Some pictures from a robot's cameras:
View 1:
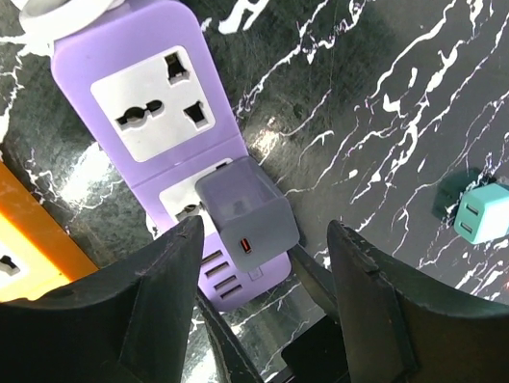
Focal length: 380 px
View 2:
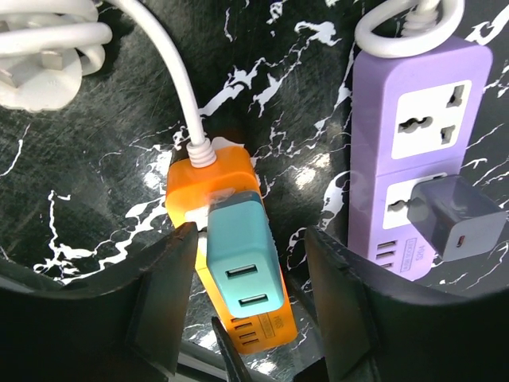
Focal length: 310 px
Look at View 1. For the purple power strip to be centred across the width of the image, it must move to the right.
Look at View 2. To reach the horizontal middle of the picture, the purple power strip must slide left.
